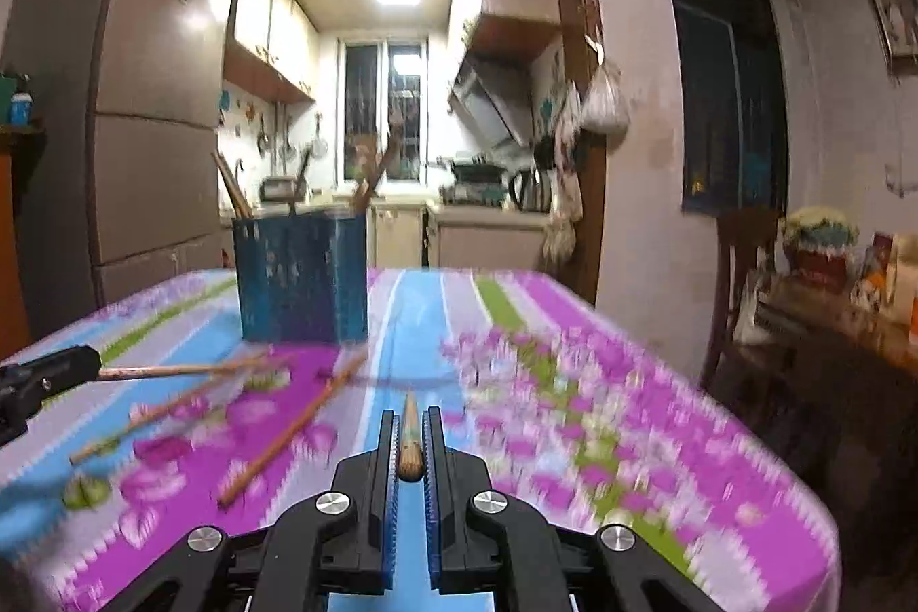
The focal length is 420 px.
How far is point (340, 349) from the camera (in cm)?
42.4
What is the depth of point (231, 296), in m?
0.636
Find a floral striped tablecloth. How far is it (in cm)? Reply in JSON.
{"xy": [647, 460], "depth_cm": 22.8}
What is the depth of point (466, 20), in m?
1.712
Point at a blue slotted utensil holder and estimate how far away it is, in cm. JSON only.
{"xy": [302, 278], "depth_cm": 41.7}
